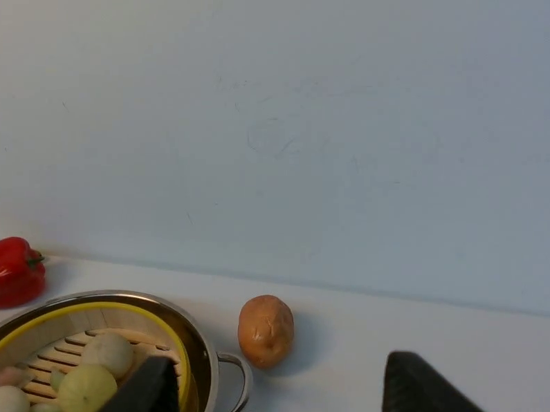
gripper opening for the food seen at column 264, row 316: 62 mm.
